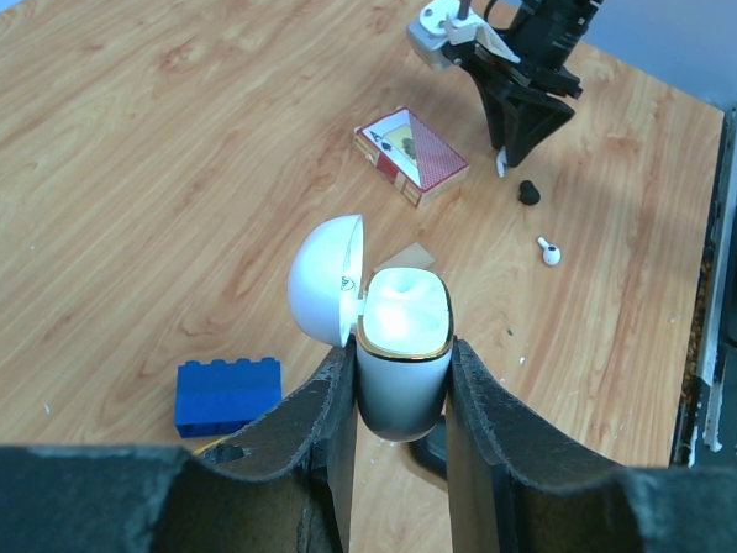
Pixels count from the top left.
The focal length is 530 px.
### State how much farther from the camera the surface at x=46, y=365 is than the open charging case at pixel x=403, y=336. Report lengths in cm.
24.8 cm

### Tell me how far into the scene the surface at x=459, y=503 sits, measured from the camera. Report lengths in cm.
10.1 cm

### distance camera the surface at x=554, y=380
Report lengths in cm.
41.9 cm

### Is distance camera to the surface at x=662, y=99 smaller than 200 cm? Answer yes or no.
yes

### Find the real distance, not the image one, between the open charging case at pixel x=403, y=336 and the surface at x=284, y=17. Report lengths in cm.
57.2 cm

